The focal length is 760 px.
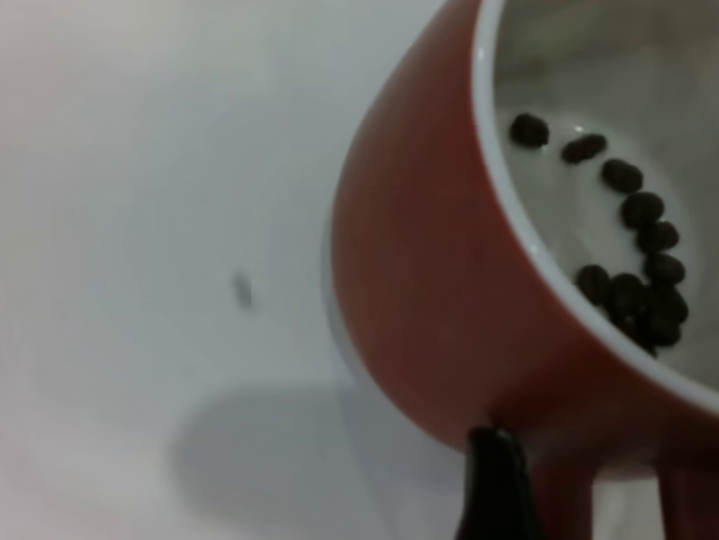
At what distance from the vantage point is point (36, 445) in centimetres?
16.5

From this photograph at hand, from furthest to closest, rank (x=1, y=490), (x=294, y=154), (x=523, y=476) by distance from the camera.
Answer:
1. (x=294, y=154)
2. (x=1, y=490)
3. (x=523, y=476)

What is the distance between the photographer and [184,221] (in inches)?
7.07

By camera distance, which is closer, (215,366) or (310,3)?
(215,366)

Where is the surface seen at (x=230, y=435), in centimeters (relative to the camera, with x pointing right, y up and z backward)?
(-2.9, -3.7, -17.2)

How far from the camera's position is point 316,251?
184 mm

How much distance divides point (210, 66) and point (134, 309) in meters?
0.062

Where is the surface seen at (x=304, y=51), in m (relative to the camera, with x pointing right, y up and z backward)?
(-0.014, 0.056, -0.194)

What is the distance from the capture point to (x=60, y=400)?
0.167 metres

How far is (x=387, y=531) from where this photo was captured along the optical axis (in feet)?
0.570

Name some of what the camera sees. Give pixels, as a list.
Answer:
- handle (709, 515)

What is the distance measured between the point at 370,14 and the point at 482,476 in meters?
0.135

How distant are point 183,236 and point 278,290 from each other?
0.084ft

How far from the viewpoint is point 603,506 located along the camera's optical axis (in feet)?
0.608

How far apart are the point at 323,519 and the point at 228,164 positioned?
0.086m

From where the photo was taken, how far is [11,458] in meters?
0.163

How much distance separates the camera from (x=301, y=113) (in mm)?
191
